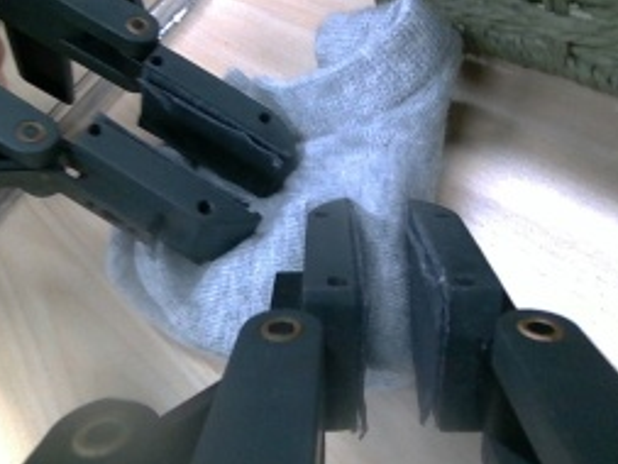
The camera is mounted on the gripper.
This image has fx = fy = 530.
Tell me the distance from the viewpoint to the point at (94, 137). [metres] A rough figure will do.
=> 0.11 m
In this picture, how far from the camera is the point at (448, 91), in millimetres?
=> 116 mm
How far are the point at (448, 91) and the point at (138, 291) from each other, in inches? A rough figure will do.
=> 3 in
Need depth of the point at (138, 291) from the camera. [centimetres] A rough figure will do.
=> 13 cm
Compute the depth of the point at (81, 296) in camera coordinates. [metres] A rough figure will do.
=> 0.16 m
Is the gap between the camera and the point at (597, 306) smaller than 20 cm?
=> Yes
